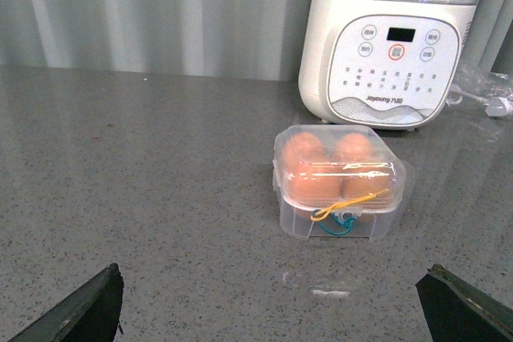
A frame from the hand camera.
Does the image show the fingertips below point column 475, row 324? no
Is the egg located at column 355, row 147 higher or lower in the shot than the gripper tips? higher
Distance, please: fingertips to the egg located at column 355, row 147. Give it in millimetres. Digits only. 253
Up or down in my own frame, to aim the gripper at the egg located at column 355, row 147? down
